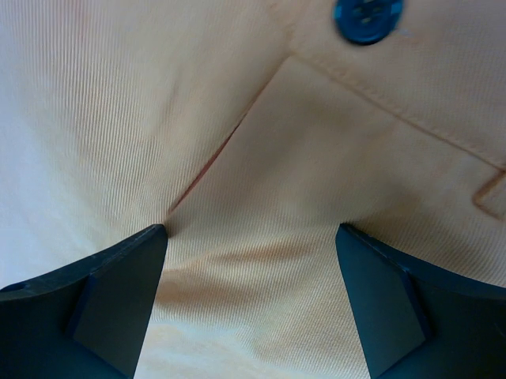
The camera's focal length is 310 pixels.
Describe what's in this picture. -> A close-up of light-coloured fabric with stitched seams and a button near the top, with two dark gripper fingers reaching in from the bottom corners.
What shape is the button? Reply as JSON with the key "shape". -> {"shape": "round"}
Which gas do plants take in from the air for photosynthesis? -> Plants take in carbon dioxide for photosynthesis.
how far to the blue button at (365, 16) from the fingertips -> around 9.8 centimetres
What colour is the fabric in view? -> The fabric is a beige or tan colour.
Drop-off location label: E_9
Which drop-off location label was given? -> The drop-off location label is E_9.
